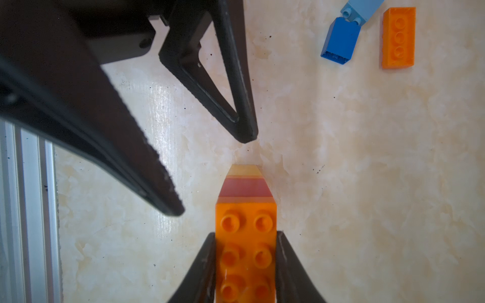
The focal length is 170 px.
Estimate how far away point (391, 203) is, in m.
0.228
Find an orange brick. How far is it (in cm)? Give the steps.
Position in the image: (399, 17)
Edge pixels: (382, 37), (414, 38)
Span in the image = √((414 - 382)² + (38 - 37)²) = 32 px
Actual span ≈ 3.8 cm
Depth = focal length × actual span / span in the image = 170 × 3.8 / 32 = 20.2 cm
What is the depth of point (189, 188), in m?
0.222
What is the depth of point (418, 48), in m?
0.218
